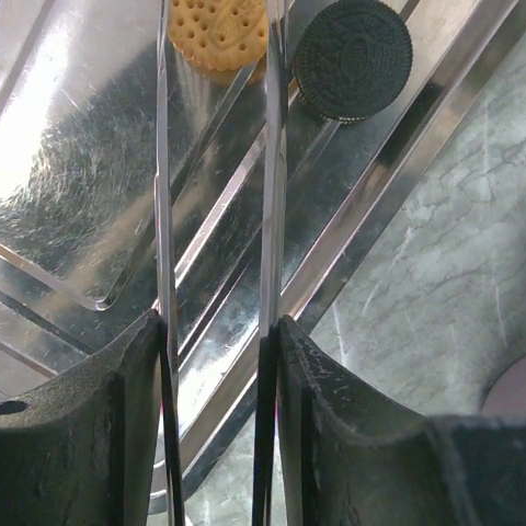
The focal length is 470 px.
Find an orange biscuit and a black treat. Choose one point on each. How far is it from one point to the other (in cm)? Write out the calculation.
Orange biscuit: pixel (218, 27), depth ≈ 18.3 cm
Black treat: pixel (354, 46), depth ≈ 18.5 cm
Gap across the image ≈ 5.4 cm
Depth gap = 18.5 − 18.3 = 0.2 cm
Straight-line distance = √(gap across the image² + depth gap²) = √(5.4² + 0.2²) = 5.4 cm
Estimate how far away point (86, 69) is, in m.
0.205
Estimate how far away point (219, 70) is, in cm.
19.4
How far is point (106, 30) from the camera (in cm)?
20.1
